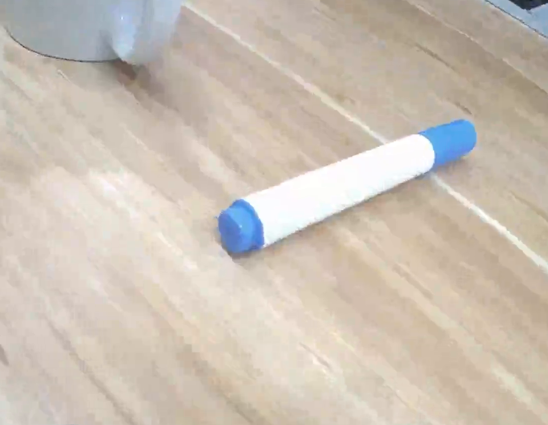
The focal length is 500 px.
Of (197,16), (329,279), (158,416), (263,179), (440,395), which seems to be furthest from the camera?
(197,16)

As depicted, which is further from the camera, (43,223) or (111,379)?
(43,223)

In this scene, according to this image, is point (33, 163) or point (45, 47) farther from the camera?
point (45, 47)

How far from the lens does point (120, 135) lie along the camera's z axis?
0.638ft

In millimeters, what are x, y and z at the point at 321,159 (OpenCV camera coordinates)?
(20, -23, 214)

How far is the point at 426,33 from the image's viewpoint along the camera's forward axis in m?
0.34

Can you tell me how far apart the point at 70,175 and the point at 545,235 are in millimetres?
200

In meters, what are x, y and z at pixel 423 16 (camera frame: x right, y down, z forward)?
(0.104, -0.138, 0.357)

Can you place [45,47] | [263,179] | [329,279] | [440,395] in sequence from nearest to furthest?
[440,395] → [329,279] → [263,179] → [45,47]

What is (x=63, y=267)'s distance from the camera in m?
0.15

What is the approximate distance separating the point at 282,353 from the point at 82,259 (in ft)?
0.23

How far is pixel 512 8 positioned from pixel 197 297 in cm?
41.3

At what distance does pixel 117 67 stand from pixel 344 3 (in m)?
0.18

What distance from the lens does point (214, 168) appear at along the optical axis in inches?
7.65

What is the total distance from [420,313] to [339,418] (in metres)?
0.05

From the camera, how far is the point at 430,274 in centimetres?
18.3

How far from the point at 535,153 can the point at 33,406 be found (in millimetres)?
265

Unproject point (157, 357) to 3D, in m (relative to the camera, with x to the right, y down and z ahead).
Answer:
(-0.033, 0.040, 0.133)

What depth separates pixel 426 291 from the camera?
0.18 meters

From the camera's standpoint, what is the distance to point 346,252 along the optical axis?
0.18 metres

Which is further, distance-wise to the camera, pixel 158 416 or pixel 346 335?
pixel 346 335

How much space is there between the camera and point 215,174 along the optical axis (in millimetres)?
192

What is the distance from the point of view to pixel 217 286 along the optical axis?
156mm
